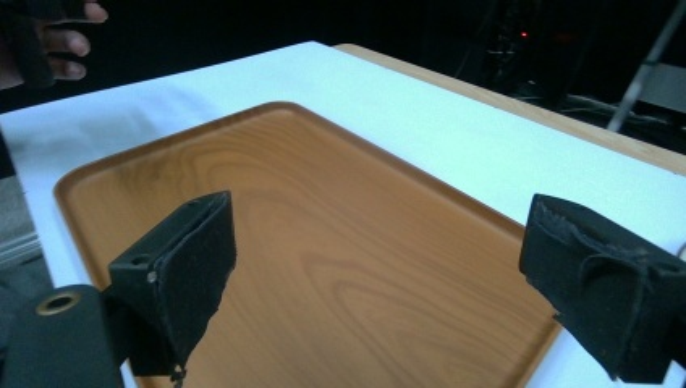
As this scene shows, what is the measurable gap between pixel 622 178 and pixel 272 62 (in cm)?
52.0

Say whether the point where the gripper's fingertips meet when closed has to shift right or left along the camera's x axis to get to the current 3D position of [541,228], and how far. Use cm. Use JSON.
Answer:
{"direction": "right", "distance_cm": 3.9}

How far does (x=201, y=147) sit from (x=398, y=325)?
280 millimetres

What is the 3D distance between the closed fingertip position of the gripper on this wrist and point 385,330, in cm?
13.3

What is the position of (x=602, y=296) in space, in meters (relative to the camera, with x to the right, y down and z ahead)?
(0.050, 0.020, 0.067)

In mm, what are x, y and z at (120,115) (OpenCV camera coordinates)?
(-280, -99, 442)

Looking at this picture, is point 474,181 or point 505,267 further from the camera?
point 474,181

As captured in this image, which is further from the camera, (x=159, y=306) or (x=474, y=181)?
(x=474, y=181)

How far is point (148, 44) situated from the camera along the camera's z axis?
951 millimetres

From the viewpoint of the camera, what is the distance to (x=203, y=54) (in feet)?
3.651

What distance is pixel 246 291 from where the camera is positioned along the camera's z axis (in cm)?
23.8

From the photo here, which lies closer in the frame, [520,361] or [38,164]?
[520,361]

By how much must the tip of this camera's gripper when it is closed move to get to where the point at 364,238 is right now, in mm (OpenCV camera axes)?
(9, 29, 167)

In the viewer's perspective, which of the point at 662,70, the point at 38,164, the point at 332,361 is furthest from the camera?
the point at 662,70

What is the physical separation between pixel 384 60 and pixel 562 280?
661 millimetres

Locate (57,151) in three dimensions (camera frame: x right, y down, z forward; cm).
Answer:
(-30.6, -4.6, 37.4)

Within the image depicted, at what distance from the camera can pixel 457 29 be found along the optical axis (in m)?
1.499

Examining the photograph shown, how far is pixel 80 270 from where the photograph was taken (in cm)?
25.0

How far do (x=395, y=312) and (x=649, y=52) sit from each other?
1734 millimetres

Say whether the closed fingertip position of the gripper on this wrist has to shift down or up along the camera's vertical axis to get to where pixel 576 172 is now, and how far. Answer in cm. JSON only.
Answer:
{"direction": "up", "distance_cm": 2.9}

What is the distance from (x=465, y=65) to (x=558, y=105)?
2.214ft

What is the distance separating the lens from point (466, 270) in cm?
25.6

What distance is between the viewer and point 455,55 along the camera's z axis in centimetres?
156.0

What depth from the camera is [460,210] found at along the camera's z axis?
1.005 ft

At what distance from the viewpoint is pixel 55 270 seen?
249 millimetres

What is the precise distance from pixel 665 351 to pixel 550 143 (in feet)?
1.312

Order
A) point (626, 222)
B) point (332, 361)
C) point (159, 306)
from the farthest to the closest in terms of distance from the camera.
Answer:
1. point (626, 222)
2. point (332, 361)
3. point (159, 306)
